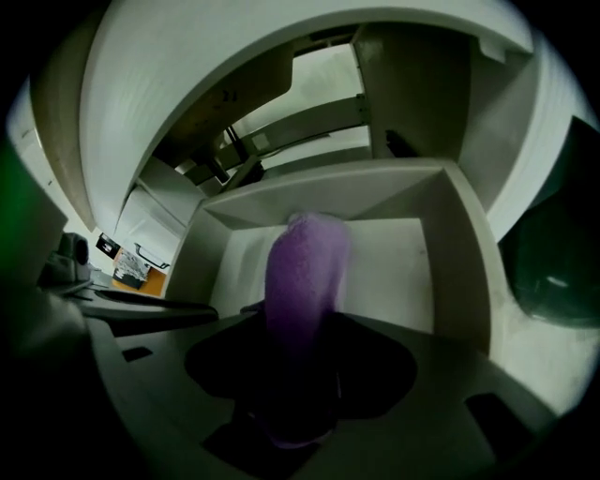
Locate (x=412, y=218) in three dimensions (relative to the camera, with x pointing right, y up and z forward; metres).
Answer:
(0.098, 0.021, 0.107)

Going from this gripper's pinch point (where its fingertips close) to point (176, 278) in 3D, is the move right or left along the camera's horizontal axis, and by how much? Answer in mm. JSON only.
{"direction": "left", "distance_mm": 124}

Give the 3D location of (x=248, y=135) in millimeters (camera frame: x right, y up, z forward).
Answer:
(-178, 357, 391)

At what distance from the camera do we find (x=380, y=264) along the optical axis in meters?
0.106

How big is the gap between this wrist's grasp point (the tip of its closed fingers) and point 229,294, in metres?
0.086

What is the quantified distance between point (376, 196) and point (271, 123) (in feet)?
1.467

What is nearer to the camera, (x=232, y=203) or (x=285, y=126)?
(x=232, y=203)

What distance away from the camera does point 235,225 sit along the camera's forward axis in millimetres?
173

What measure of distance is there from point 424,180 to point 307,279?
0.100 meters

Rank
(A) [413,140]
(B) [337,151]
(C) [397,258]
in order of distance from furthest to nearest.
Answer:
1. (B) [337,151]
2. (A) [413,140]
3. (C) [397,258]

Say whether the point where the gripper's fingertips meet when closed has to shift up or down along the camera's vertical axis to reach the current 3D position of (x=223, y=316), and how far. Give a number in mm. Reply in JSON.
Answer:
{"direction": "down", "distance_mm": 30}

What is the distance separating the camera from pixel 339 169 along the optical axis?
9.0 centimetres

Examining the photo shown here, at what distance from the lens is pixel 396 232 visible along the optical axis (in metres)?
0.110

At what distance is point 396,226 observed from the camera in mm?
111

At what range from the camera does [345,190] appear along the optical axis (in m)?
0.099

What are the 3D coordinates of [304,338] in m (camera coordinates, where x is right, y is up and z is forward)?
(0.001, -0.056, 0.073)

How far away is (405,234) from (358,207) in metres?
0.048

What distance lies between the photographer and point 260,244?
0.158m

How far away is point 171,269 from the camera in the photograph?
0.116 meters

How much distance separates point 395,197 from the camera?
3.66 inches

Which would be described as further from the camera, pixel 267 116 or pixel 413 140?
pixel 267 116

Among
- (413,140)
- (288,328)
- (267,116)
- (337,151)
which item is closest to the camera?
(288,328)

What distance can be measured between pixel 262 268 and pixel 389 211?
13.3cm

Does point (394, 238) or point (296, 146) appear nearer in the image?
point (394, 238)

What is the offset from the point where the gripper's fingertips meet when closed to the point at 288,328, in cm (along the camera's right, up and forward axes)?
(-0.1, 0.3, -3.2)

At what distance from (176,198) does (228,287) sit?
12.5cm

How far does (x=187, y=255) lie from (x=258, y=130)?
44.8cm
